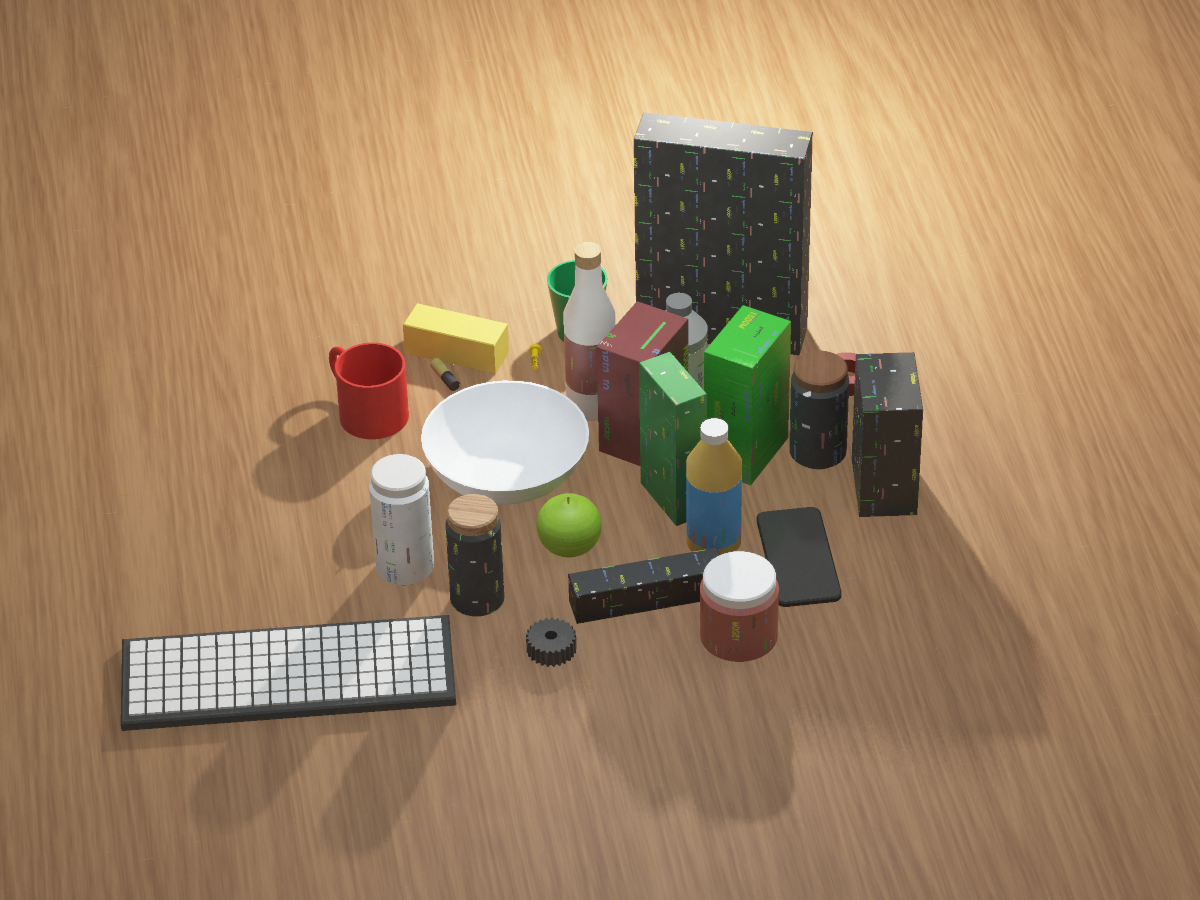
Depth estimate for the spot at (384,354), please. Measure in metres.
4.1
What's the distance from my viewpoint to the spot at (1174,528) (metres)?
3.9
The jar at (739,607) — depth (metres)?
3.7
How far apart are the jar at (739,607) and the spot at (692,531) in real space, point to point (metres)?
0.2
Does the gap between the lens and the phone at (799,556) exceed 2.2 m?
Yep.
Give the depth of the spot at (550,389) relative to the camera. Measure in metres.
4.0
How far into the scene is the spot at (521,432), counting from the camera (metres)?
4.1
